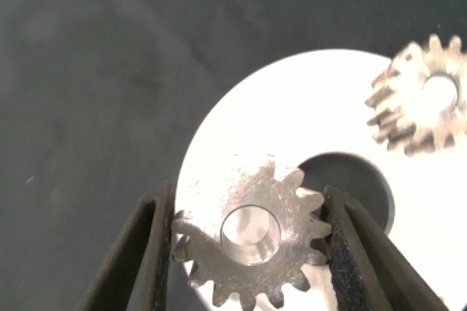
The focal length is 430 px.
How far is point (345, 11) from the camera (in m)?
0.199
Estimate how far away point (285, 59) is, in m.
0.193
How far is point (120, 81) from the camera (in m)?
0.201
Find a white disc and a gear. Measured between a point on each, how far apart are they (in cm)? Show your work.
White disc: pixel (292, 114), depth ~ 19.4 cm
Gear: pixel (430, 105), depth ~ 16.6 cm
Difference across the image ~ 4.9 cm
Depth difference = 19.4 - 16.6 = 2.8 cm
Distance = sqrt(difference across the image**2 + depth difference**2) = sqrt(4.9**2 + 2.8**2) = 5.6 cm
